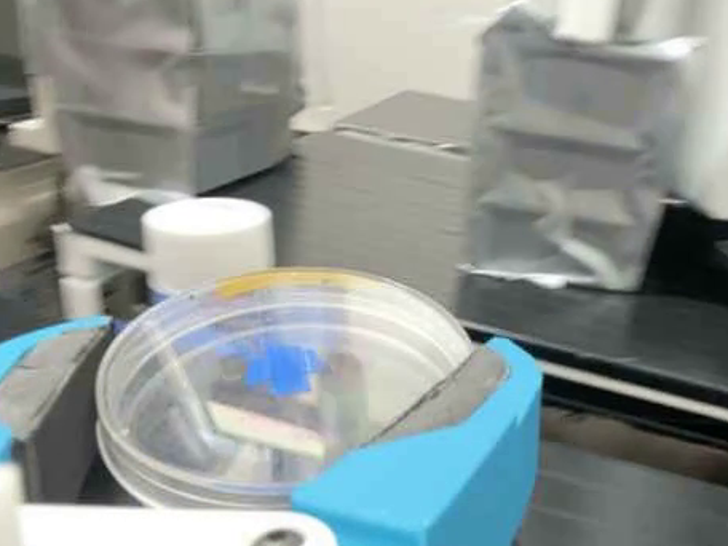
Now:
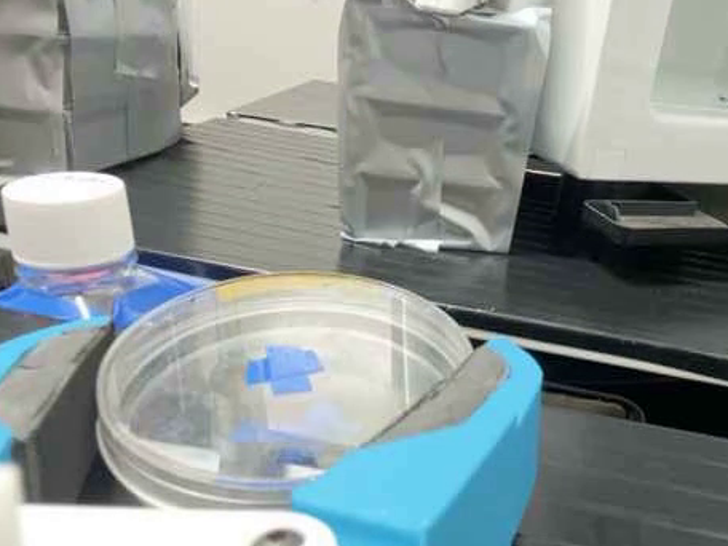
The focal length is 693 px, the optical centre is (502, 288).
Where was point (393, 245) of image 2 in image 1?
[513, 278]
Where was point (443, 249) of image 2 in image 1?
[567, 286]
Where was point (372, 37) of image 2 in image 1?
[511, 66]
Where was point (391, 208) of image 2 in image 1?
[517, 240]
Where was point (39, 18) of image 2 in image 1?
[172, 34]
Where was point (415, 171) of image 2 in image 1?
[544, 203]
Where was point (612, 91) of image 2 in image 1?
out of view
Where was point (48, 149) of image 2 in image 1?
[175, 164]
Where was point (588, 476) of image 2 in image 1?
out of view
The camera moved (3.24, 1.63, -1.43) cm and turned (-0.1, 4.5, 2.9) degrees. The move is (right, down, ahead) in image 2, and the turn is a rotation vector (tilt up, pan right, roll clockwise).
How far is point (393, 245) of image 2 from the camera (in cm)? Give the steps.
Match in image 1: (513, 278)
Lens distortion: small
Corrected for the turn = (513, 278) rotated by (0.1, -4.5, -2.9) degrees = (458, 278)
Parallax in x = 458 - 393 = 65 px
Pixels from centre = 458 - 502 = -44 px
Depth = (focal length * move right - pixels from centre * move ahead) / parallax = (693 * 3.24 - (-44) * (-1.43)) / 65 = (2245.32 - 62.92) / 65 = 2182.4 / 65 = 33.6 cm
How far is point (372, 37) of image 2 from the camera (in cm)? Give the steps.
Match in image 1: (511, 66)
Lens distortion: small
Corrected for the turn = (511, 66) rotated by (0.1, -4.5, -2.9) degrees = (445, 65)
Parallax in x = 445 - 372 = 73 px
Pixels from centre = 445 - 502 = -57 px
Depth = (focal length * move right - pixels from centre * move ahead) / parallax = (693 * 3.24 - (-57) * (-1.43)) / 73 = (2245.32 - 81.51) / 73 = 2163.81 / 73 = 29.6 cm
